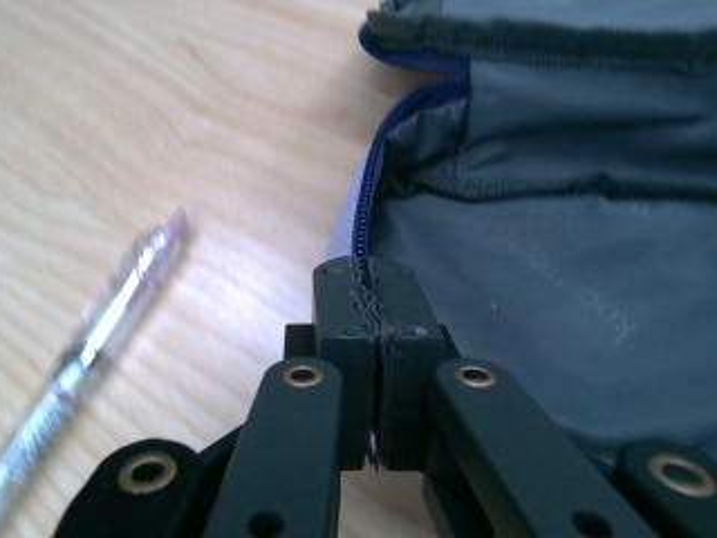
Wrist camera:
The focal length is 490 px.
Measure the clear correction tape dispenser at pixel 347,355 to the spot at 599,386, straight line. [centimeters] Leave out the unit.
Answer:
Not visible
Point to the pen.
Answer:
86,346
